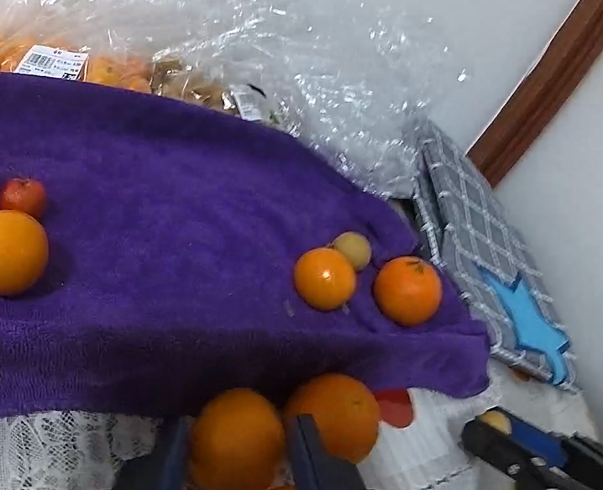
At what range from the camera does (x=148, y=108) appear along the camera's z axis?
253mm

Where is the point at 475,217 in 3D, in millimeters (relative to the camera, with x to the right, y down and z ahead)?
(204, -39, 441)

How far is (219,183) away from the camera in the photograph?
0.868 feet

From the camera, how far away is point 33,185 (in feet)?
0.49

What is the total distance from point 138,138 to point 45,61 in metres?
0.12

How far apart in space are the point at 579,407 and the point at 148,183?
48.4 cm

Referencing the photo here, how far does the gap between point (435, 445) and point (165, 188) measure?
0.693 feet

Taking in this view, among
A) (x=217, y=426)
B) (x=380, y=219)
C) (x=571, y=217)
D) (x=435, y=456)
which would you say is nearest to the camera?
(x=217, y=426)

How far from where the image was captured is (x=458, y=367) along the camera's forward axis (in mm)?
217

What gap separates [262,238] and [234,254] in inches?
1.14

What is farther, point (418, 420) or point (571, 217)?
point (571, 217)

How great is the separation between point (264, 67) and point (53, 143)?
19.6 cm

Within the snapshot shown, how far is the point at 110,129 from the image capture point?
24.0cm

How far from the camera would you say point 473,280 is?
358 mm

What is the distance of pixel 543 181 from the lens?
58.6cm

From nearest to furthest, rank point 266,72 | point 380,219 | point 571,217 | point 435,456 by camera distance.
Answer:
1. point 435,456
2. point 380,219
3. point 266,72
4. point 571,217

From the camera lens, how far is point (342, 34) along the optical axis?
0.32m

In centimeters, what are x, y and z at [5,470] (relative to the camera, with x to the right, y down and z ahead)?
(-8.6, 6.3, 8.1)

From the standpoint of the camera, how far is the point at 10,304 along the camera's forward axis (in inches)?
4.66

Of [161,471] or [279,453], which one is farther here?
[279,453]

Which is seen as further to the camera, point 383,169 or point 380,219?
point 383,169

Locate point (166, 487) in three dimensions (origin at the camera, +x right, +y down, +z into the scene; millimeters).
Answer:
(-28, 52, 72)

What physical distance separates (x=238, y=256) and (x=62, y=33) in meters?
0.26
